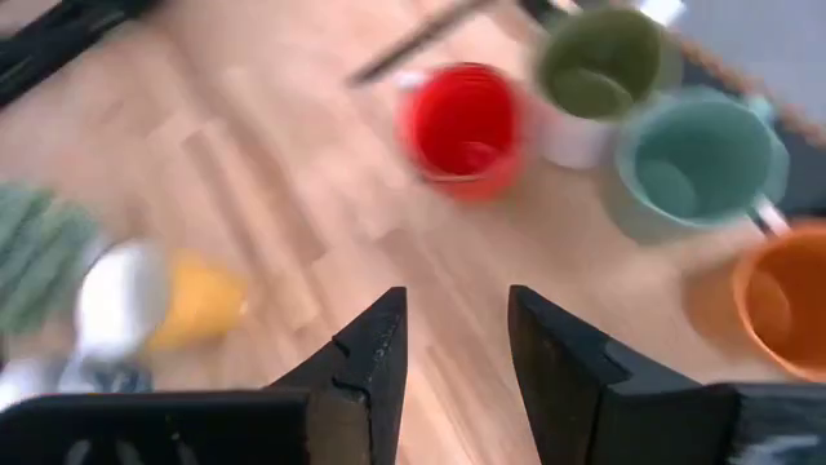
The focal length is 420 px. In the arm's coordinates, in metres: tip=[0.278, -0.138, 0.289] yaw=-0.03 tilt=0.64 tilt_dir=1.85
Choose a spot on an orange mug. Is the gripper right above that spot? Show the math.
Orange mug: at (778, 278)
Spot straight below the gripper: (501, 330)
Gap right in the picture ≈ 0.202 m
Gap up in the picture ≈ 0.035 m
Picture right, in the arm's axes = (cos(yaw), sin(yaw)) = (cos(-0.03), sin(-0.03)) = (1.000, -0.030)
Picture up, in the arm's axes = (-sin(yaw), cos(yaw)) = (0.030, 1.000)
Move = gap right × picture right + gap up × picture up = 0.202 × (1.000, -0.030) + 0.035 × (0.030, 1.000) = (0.203, 0.029) m
New position = tip + move = (0.278, -0.138) + (0.203, 0.029) = (0.481, -0.109) m
Distance to move = √(0.203² + 0.029²) = 0.205 m
Lined up (within 0.02 m)? 0.205 ≥ 0.02, so no
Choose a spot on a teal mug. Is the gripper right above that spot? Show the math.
Teal mug: at (698, 175)
Spot straight below the gripper: (501, 330)
Gap right in the picture ≈ 0.155 m
Gap up in the picture ≈ 0.113 m
Picture right, in the arm's axes = (cos(yaw), sin(yaw)) = (cos(-0.03), sin(-0.03)) = (1.000, -0.030)
Picture up, in the arm's axes = (-sin(yaw), cos(yaw)) = (0.030, 1.000)
Move = gap right × picture right + gap up × picture up = 0.155 × (1.000, -0.030) + 0.113 × (0.030, 1.000) = (0.158, 0.108) m
New position = tip + move = (0.278, -0.138) + (0.158, 0.108) = (0.436, -0.030) m
Distance to move = √(0.158² + 0.108²) = 0.191 m
Lined up (within 0.02 m)? 0.191 ≥ 0.02, so no
